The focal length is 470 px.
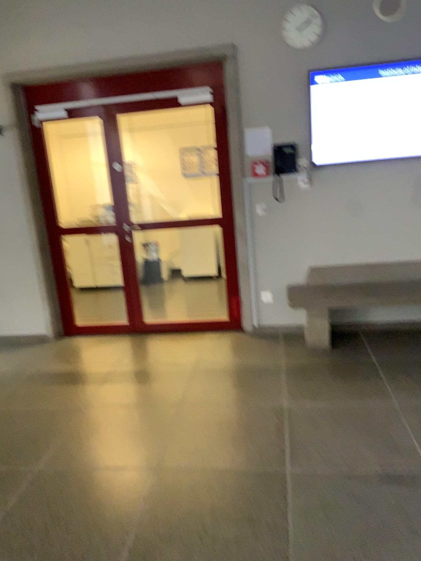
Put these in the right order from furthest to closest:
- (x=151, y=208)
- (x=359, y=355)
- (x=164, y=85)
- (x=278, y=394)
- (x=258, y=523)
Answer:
1. (x=151, y=208)
2. (x=164, y=85)
3. (x=359, y=355)
4. (x=278, y=394)
5. (x=258, y=523)

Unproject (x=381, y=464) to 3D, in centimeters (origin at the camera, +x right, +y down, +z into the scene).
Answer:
(88, 98, 240)

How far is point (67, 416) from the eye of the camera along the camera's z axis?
3.16 metres

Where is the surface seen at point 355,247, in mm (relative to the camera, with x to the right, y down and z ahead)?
(1256, -230, 4035)

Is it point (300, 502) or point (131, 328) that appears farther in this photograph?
point (131, 328)

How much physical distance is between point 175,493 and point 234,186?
2628mm

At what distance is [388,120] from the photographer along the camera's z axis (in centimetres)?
370

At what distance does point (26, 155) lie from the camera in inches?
169

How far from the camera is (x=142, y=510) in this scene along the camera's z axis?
2207mm

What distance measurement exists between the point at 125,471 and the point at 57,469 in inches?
15.4

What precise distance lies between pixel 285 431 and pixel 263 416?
0.23 metres

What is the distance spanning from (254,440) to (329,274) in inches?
71.1

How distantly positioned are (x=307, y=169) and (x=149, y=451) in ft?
8.35

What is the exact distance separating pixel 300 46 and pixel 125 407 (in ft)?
10.1

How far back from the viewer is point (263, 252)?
13.7 feet

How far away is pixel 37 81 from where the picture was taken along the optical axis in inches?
163

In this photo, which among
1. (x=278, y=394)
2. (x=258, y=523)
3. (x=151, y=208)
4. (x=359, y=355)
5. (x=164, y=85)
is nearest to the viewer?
(x=258, y=523)

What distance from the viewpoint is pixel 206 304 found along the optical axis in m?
4.66

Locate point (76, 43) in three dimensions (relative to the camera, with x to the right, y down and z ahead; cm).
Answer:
(-113, -197, 399)

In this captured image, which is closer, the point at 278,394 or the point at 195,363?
the point at 278,394

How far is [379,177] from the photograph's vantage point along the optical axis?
3.89 meters

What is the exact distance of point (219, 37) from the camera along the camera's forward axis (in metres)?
3.82

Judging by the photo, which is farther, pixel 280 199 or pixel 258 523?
pixel 280 199
